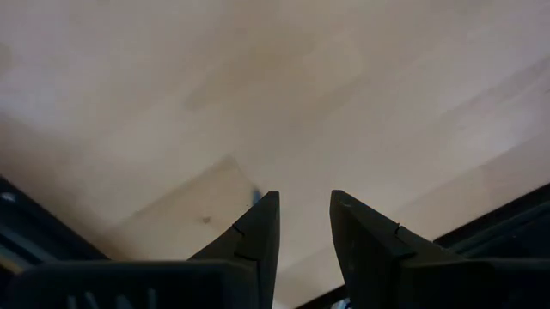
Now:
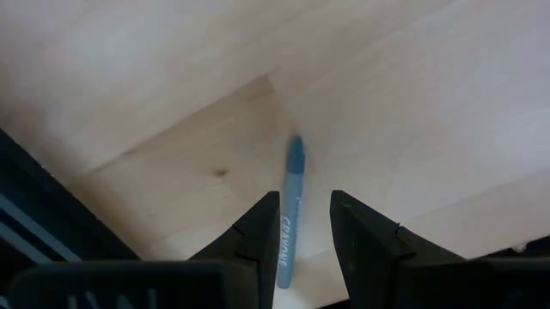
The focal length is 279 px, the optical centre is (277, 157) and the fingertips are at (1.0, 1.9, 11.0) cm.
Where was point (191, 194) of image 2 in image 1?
[186, 236]
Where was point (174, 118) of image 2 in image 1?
[169, 187]
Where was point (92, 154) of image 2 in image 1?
[111, 215]
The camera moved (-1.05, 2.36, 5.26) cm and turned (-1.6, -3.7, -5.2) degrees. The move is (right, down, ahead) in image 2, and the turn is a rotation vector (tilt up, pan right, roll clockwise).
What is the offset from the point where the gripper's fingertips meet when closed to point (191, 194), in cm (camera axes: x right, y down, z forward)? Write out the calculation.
In image 1: (186, 236)
Lens distortion: small
Without the rotation = (186, 236) rotated by (1.6, 3.7, 5.2) degrees = (200, 219)
Shift in y = 219 - 194 = 25 px
Pixels from centre = 219 - 157 = 62 px
Depth = (focal length × move down - pixels from centre × move ahead) / shift = (279 × 2.36 - 62 × 5.26) / 25 = (658.44 - 326.12) / 25 = 332.32 / 25 = 13.3 cm
Right of the camera = (x - centre x) × depth / focal length = (191 - 277) × 13.3 / 279 = -4.1 cm
Down from the camera = (y - centre y) × depth / focal length = (194 - 157) × 13.3 / 279 = 1.8 cm
From the fingertips = (right, down, depth) - fingertips = (-4.1, 1.8, 13.3) - (1.0, 1.9, 11.0) = (-5.1, -0.1, 2.3) cm
Would closing now pinch that exact spot? no
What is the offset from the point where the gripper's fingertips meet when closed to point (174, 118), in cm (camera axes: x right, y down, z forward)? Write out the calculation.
In image 1: (169, 187)
Lens distortion: small
Without the rotation = (169, 187) rotated by (1.6, 3.7, 5.2) degrees = (188, 170)
Shift in y = 170 - 118 = 52 px
Pixels from centre = 170 - 157 = 13 px
Depth = (focal length × move down - pixels from centre × move ahead) / shift = (279 × 2.36 - 13 × 5.26) / 52 = (658.44 - 68.38) / 52 = 590.06 / 52 = 11.3 cm
Right of the camera = (x - centre x) × depth / focal length = (174 - 277) × 11.3 / 279 = -4.2 cm
Down from the camera = (y - centre y) × depth / focal length = (118 - 157) × 11.3 / 279 = -1.6 cm
From the fingertips = (right, down, depth) - fingertips = (-4.2, -1.6, 11.3) - (1.0, 1.9, 11.0) = (-5.2, -3.5, 0.3) cm
Would closing now pinch that exact spot? no
